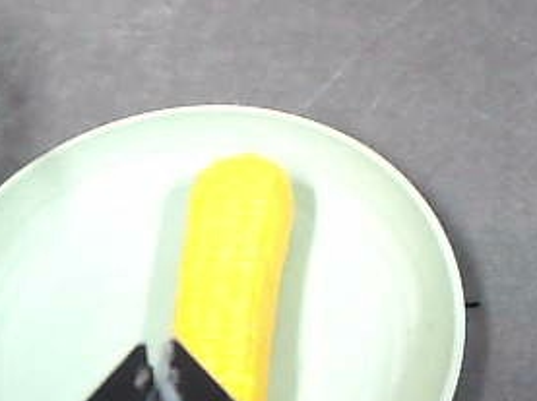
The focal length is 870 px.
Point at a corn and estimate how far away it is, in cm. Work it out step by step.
Position in the image: (241, 214)
Edges: (178, 276), (278, 290)
Size in the image = sqrt((278 - 178)^2 + (290 - 276)^2) = 101 px
Physical size ≈ 3.5 cm
Depth = focal length * physical size / size in the image = 870 * 3.5 / 101 = 30.1 cm
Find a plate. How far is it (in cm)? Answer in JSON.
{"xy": [55, 277], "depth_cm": 35.9}
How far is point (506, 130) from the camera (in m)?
0.363
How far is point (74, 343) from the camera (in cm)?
33.7
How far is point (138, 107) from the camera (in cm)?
42.0
